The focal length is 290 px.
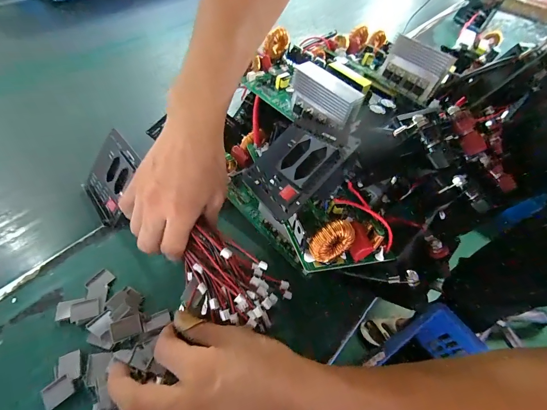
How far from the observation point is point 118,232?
337mm

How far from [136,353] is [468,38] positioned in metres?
0.760

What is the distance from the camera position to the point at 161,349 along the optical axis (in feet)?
0.746

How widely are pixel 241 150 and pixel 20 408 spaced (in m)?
0.321

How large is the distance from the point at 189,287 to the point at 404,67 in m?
0.339

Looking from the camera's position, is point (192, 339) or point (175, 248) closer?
point (192, 339)

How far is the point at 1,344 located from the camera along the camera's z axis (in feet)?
0.866

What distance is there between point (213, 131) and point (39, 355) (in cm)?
25.5

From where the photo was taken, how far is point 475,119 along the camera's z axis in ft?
1.028

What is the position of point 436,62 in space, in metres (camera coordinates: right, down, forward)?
(0.176, -0.154, 0.313)

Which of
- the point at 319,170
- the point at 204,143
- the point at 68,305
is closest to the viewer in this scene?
the point at 319,170

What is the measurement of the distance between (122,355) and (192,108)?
8.85 inches

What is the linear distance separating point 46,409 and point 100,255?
14.0 cm

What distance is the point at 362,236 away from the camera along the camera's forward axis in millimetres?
244

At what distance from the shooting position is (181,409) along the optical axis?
203 mm

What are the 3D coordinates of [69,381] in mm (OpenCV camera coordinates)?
(-171, 148, 242)

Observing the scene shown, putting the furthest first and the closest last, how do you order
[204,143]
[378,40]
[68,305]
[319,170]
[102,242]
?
[378,40], [102,242], [68,305], [204,143], [319,170]

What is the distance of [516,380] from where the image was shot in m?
0.198

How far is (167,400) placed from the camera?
0.205 metres

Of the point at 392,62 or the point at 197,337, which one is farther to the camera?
the point at 392,62

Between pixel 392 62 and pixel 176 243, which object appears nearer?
pixel 176 243

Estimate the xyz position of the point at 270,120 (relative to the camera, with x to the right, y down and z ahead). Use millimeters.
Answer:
(-5, -122, 418)

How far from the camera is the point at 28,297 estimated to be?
0.289 metres
